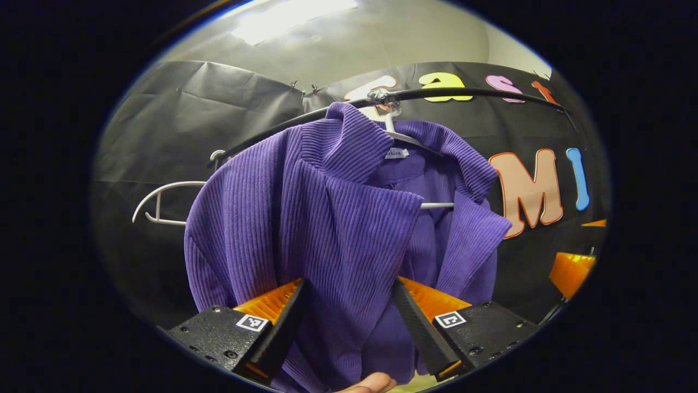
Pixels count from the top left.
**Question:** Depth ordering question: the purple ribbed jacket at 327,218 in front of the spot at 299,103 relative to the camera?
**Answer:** yes

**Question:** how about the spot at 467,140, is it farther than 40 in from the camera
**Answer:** no

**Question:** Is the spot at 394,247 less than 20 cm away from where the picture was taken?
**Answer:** yes

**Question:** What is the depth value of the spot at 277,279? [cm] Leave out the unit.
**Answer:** 11.3

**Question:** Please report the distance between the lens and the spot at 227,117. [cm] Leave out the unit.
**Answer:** 46.1

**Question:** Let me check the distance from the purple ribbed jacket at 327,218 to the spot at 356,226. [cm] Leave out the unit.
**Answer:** 2.1

